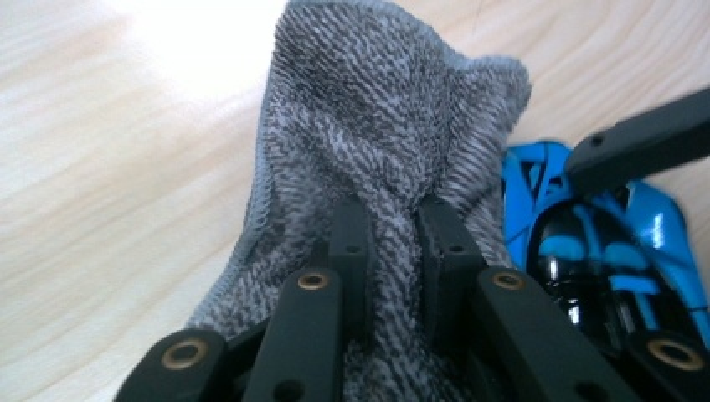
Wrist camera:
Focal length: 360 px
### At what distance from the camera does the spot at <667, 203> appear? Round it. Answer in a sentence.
The camera is separated from the spot at <667, 203> by 5 inches.

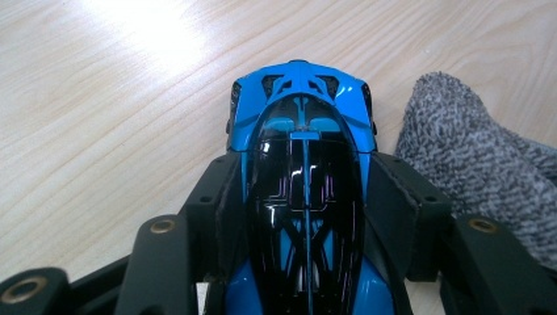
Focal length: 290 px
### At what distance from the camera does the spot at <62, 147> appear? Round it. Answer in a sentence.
The camera is separated from the spot at <62, 147> by 6 inches.

